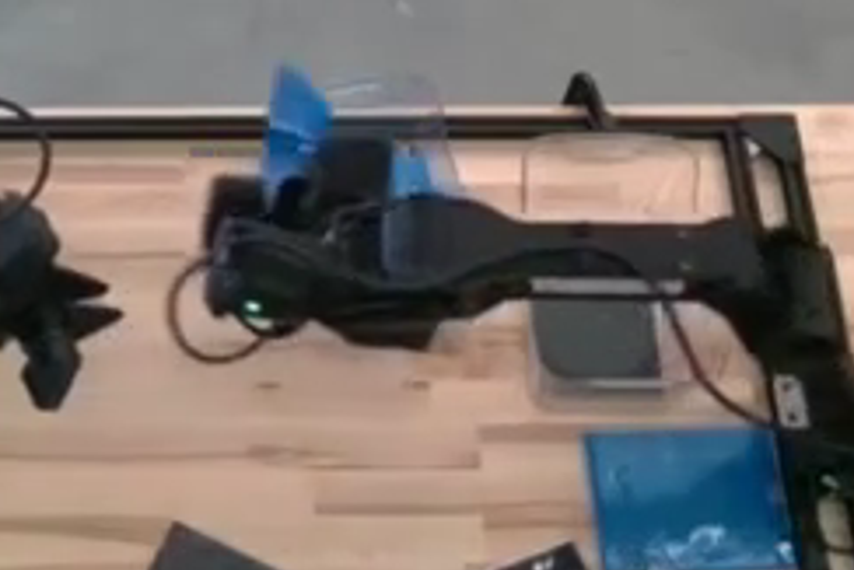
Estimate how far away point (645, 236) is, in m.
0.673
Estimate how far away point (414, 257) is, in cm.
66.4
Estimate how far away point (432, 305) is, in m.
0.660
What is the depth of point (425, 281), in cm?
65.6
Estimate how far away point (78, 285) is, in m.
0.885
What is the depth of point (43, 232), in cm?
78.5
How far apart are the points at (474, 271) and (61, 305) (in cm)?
32.3
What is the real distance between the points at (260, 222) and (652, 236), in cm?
26.9
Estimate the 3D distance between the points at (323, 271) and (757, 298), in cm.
25.9
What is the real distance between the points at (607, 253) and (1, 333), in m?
0.433
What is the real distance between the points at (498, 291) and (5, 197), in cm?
36.0
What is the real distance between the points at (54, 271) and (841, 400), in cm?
60.1
